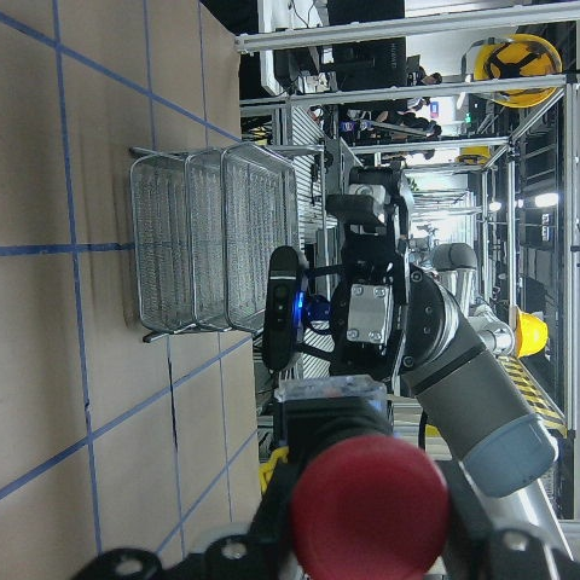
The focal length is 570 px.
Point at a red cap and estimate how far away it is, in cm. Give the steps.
Location: (371, 506)
Edges: (290, 507), (448, 507)
Size in the image = 448 - 290 = 158 px
Actual size ≈ 3.5 cm
Depth = focal length × actual size / size in the image = 570 × 3.5 / 158 = 12.6 cm
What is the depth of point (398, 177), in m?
0.270
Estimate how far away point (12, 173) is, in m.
0.573
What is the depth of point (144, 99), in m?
0.859
